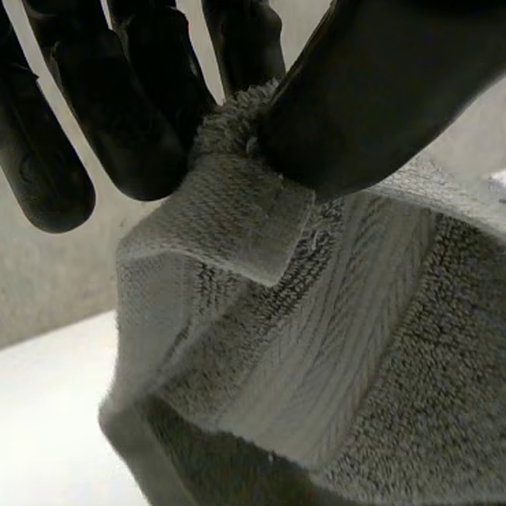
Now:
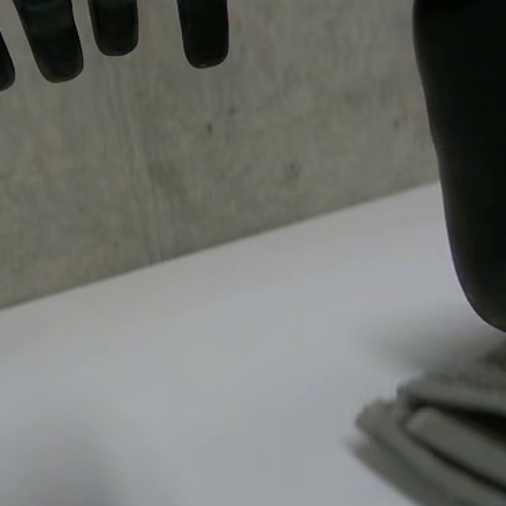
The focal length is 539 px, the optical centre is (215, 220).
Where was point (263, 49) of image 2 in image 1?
out of view
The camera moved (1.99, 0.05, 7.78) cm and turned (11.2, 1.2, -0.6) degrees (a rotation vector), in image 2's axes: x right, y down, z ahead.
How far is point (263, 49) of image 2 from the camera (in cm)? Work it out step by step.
In image 1: out of view, so can't triangulate
Depth ~ 64.2 cm
